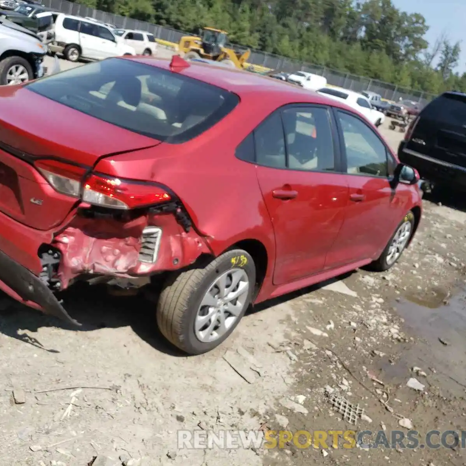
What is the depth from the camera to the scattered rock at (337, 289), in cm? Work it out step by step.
Edge pixels: (322, 287), (357, 296)
Real span parallel to the image plane ≈ 35.9 cm
Span in the image = √((357 − 322)² + (296 − 287)²) = 36 px
Focal length ≈ 570 px
Distance = focal length × real span ÷ span in the image = 570 × 35.9 ÷ 36 = 568.4 cm
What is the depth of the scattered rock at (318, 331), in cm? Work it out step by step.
Edge pixels: (306, 328), (328, 335)
Real span parallel to the image plane ≈ 18.4 cm
Span in the image = √((328 − 306)² + (335 − 328)²) = 23 px
Distance = focal length × real span ÷ span in the image = 570 × 18.4 ÷ 23 = 456.0 cm
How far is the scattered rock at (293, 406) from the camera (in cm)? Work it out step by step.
Edge pixels: (279, 400), (307, 412)
Real span parallel to the image plane ≈ 19.3 cm
Span in the image = √((307 − 279)² + (412 − 400)²) = 30 px
Distance = focal length × real span ÷ span in the image = 570 × 19.3 ÷ 30 = 366.7 cm
